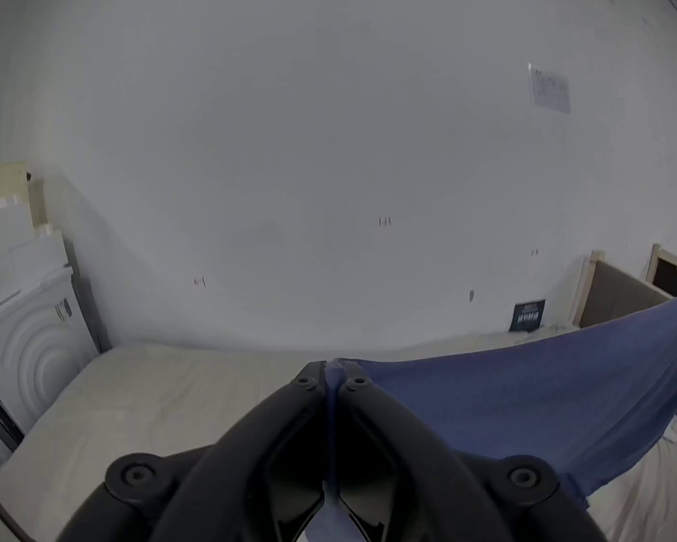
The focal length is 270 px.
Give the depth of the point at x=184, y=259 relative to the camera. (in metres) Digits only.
0.865
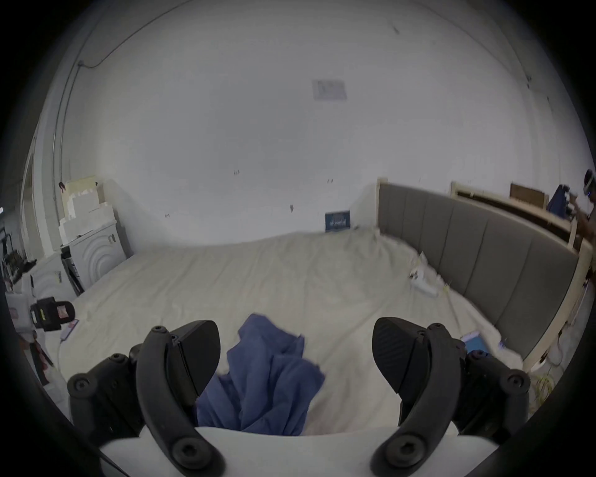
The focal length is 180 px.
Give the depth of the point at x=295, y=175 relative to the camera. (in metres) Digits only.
1.104
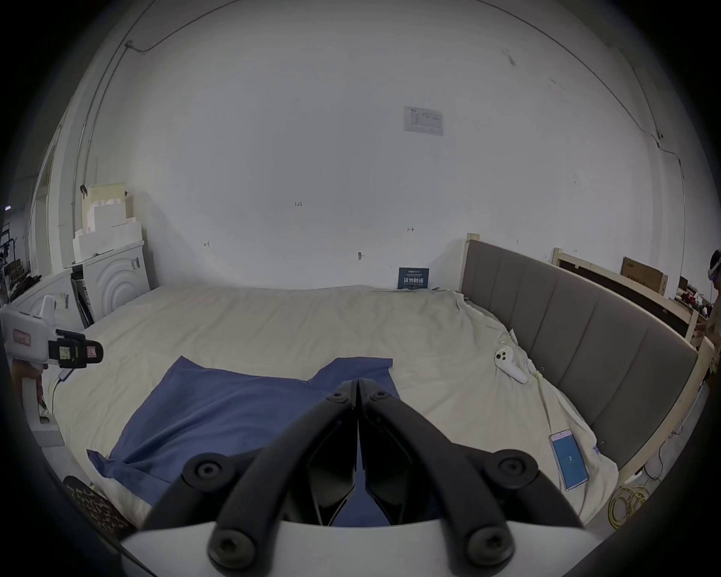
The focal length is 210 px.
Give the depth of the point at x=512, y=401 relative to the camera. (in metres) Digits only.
0.396
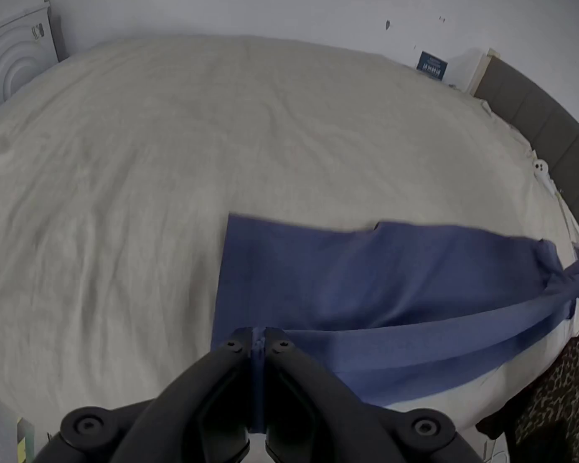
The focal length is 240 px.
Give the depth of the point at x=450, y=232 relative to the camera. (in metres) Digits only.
0.249
